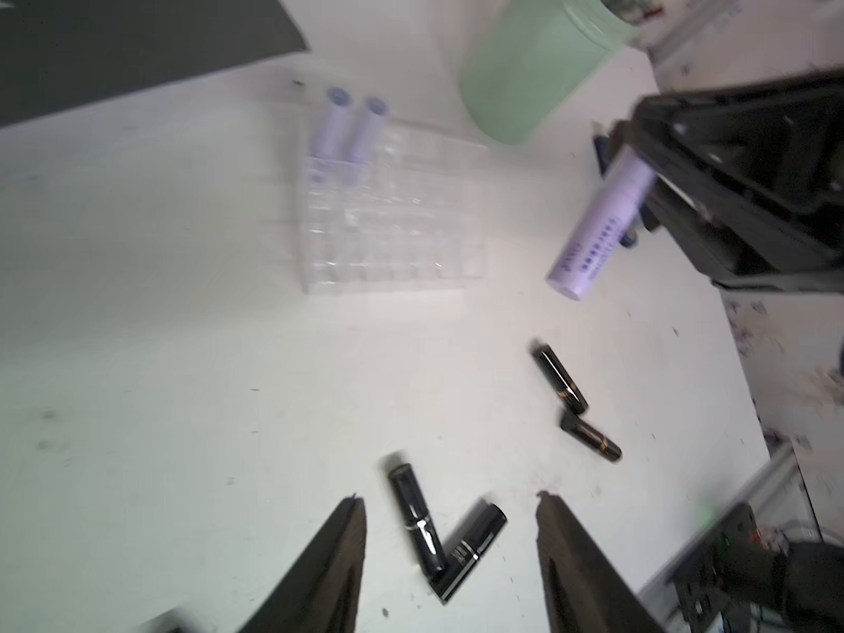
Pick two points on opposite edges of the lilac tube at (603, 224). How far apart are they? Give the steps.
Real size ≈ 1.6 cm
Edge pixels: (584, 214), (621, 235)
Size in pixels = sqrt((621 - 584)^2 + (235 - 214)^2) = 43 px
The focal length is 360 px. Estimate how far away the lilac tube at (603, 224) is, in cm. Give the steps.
Distance = focal length * real size / size in pixels = 360 * 1.6 / 43 = 13.4 cm
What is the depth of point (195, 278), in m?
0.241
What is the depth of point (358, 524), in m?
0.088
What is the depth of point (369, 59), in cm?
34.7
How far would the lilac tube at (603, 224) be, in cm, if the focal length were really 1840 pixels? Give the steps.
Distance = focal length * real size / size in pixels = 1840 * 1.6 / 43 = 68.5 cm
